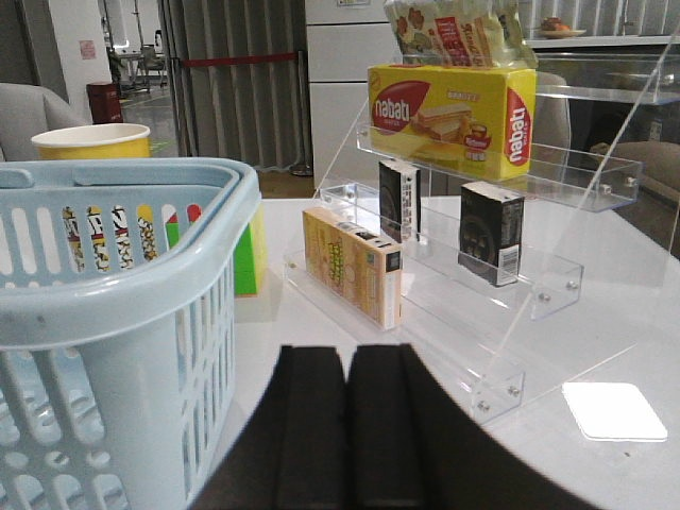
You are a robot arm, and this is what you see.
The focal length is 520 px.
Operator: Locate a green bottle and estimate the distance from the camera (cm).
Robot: No green bottle visible.
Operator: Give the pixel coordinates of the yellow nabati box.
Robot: (452, 112)
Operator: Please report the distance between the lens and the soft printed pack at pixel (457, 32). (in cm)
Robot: 49.2
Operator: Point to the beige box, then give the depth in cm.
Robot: (351, 265), 51.6 cm
